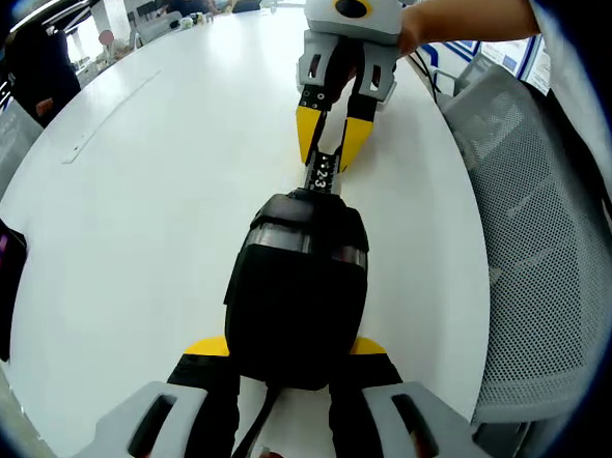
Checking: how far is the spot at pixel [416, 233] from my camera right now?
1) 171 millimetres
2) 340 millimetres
1
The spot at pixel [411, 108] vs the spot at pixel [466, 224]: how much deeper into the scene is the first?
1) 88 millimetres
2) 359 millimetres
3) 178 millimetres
1
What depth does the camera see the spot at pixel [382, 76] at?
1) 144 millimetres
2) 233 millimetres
1
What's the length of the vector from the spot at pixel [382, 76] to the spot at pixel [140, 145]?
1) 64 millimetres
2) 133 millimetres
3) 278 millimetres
3
